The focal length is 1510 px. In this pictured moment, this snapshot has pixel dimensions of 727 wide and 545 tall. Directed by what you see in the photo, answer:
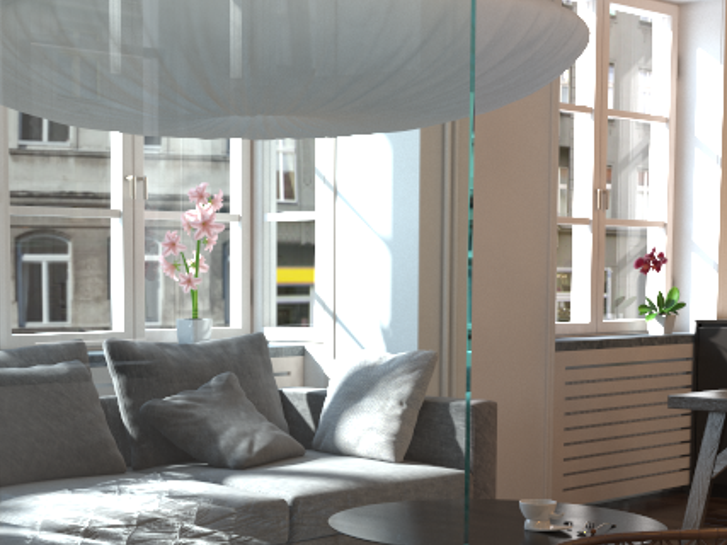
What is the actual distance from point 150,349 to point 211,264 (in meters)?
0.17

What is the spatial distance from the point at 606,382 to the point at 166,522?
17.7 feet

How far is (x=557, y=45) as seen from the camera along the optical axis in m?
3.22

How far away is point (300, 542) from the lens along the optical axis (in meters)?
1.82

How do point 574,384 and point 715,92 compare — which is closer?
point 574,384

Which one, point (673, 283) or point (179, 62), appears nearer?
point (179, 62)

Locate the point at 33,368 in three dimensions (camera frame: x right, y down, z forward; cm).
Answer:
(-48, 14, 218)

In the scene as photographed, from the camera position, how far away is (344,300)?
5.84 ft

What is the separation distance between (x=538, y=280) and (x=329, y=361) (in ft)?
16.6

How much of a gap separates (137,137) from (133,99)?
0.05 m

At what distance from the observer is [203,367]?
194 centimetres

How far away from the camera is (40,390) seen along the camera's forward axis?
7.12 feet

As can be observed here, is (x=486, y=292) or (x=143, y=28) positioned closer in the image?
(x=143, y=28)

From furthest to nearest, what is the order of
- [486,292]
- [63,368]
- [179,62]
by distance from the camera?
[486,292]
[63,368]
[179,62]

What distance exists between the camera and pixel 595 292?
7550 millimetres

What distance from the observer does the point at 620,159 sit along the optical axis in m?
54.8

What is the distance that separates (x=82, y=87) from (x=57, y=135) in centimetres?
9

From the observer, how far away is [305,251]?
1819 mm

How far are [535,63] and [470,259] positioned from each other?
5.35 feet

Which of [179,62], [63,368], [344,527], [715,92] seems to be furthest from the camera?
[715,92]

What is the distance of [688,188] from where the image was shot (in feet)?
26.4

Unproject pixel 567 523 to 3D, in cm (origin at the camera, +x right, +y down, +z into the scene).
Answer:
(52, 64, 388)

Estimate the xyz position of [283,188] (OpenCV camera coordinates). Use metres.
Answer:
(-0.10, -0.10, 1.84)
